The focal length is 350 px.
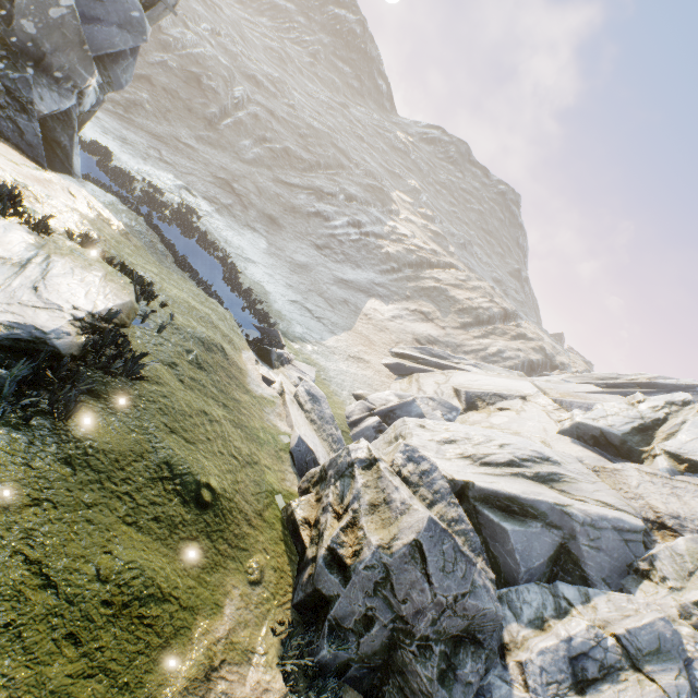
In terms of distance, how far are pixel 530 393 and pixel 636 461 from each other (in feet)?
19.1

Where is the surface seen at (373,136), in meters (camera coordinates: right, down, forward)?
(5.03, -43.50, 71.56)

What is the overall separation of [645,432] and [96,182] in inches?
872

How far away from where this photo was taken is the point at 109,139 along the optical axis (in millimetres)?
19391

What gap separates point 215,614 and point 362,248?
3179 centimetres

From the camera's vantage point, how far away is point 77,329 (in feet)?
15.4

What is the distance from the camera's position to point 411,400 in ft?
44.7

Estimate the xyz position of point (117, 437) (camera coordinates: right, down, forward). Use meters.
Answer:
(-2.93, 1.13, 4.42)

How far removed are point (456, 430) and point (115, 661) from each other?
921cm

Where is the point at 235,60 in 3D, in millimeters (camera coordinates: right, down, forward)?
(-13358, -33812, 40906)

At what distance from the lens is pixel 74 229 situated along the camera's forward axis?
23.9 feet

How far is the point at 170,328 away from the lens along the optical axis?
7.07 metres

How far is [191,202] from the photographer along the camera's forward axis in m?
20.7

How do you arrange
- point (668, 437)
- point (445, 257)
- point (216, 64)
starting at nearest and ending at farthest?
1. point (668, 437)
2. point (216, 64)
3. point (445, 257)

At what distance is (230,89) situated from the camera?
116 ft

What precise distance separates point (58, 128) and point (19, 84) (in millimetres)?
2163

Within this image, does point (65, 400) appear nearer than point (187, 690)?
No

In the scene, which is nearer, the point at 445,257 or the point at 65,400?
the point at 65,400

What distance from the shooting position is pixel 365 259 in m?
32.6

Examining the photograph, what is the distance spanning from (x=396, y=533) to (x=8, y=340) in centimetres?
525

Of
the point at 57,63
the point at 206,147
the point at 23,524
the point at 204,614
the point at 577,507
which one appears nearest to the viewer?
the point at 23,524

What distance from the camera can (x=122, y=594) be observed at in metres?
3.25

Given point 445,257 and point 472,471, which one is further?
point 445,257
